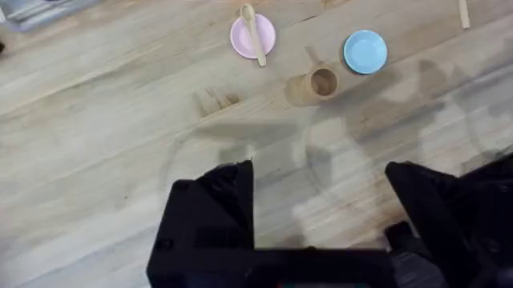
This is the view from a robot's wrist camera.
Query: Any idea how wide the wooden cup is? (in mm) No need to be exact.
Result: approx. 47mm
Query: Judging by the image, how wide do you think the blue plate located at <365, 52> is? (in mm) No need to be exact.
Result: approx. 79mm
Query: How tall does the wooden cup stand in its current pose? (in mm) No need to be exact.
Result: approx. 57mm
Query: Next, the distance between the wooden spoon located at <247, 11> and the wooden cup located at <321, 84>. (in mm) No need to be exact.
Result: approx. 180mm
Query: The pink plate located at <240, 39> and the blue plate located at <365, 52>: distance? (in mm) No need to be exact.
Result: approx. 225mm
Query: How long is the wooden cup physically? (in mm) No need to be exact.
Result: approx. 96mm
